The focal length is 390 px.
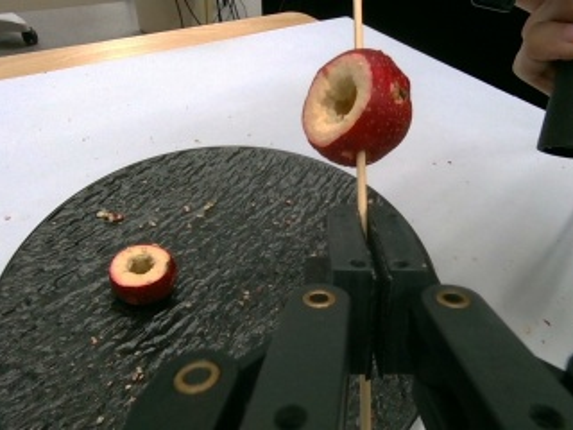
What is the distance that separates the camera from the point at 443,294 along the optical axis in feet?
0.226

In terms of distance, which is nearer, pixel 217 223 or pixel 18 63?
pixel 217 223

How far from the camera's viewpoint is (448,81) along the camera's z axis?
0.444 m

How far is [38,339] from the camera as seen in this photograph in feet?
0.559

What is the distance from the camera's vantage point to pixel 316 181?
0.854ft

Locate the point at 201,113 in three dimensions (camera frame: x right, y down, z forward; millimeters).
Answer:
(-72, -87, 342)

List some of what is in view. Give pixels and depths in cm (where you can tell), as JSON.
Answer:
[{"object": "skewer", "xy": [362, 190]}, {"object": "round slab", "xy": [49, 296], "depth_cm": 18.6}, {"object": "cored fruits", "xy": [357, 106]}]

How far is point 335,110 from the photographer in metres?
0.092

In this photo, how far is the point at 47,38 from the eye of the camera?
5.582 feet

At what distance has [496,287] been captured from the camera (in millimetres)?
229

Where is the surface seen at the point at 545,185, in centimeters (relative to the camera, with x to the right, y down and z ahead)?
(22.1, -2.5, 31.2)

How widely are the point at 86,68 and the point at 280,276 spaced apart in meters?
0.299

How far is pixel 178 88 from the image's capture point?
370 millimetres

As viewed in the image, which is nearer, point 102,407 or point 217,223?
point 102,407

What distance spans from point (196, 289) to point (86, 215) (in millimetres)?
75

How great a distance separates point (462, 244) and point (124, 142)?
257 mm

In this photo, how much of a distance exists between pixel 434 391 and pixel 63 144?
0.307 meters

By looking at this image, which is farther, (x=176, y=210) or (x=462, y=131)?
(x=462, y=131)
